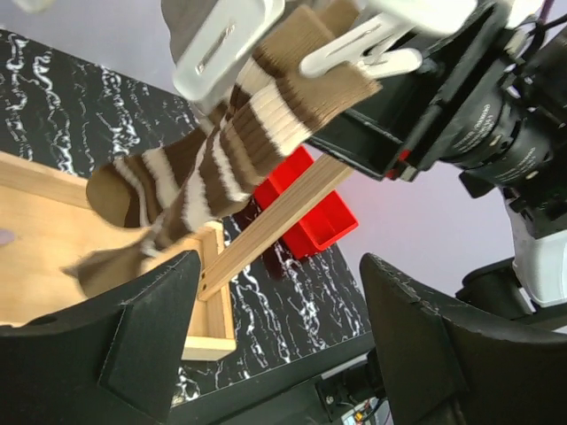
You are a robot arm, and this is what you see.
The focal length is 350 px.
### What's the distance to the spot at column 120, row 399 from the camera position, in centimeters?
8.3 centimeters

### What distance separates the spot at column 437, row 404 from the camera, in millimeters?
83 millimeters

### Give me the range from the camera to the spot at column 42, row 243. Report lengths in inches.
18.0 inches

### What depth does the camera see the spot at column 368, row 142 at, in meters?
0.189 meters

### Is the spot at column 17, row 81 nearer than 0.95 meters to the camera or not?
Yes

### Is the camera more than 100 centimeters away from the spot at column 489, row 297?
No

